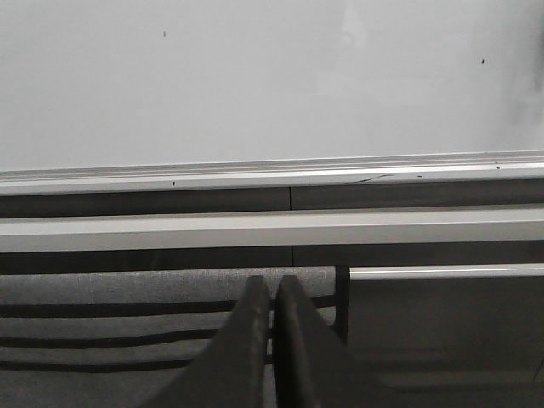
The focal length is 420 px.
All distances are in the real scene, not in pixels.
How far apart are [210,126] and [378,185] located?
11.9 centimetres

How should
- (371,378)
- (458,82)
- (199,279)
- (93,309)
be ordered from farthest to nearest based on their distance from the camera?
1. (93,309)
2. (199,279)
3. (458,82)
4. (371,378)

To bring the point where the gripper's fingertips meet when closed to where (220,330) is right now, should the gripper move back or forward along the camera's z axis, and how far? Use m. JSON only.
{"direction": "back", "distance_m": 0.032}

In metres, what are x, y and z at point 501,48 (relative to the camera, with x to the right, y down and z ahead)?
(0.128, -0.077, 0.237)

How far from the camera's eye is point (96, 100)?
26.9 centimetres

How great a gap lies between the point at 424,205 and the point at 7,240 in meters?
0.303

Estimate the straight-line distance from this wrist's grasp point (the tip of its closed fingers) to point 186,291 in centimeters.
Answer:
19.1

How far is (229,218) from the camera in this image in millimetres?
304

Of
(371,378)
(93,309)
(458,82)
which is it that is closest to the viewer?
(371,378)

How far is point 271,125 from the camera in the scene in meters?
0.267

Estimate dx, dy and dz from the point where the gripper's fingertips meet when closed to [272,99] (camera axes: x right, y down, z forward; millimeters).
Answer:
(0, -87, 142)

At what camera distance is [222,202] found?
30.0cm

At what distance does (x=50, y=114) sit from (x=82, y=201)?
6.7 cm

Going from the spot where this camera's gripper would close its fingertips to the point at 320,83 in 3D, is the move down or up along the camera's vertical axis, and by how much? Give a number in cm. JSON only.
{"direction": "up", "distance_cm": 9.5}

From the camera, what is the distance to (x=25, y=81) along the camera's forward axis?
26.4 cm

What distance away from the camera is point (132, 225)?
1.005ft

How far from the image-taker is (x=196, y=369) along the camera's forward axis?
7.1 cm

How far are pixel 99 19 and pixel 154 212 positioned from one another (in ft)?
0.438

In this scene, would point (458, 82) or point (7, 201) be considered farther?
point (7, 201)

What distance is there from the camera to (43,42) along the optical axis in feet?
0.836

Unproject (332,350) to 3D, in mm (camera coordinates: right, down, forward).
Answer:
(11, 30, 78)

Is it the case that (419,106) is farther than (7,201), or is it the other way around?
(7,201)

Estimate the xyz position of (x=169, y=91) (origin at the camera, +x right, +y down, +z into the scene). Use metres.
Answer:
(-0.064, -0.059, 0.262)

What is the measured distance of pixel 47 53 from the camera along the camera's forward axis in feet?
0.842

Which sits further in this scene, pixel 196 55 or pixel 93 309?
pixel 93 309

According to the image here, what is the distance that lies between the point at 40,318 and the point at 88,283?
0.221 feet

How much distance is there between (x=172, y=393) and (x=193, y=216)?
0.249 metres
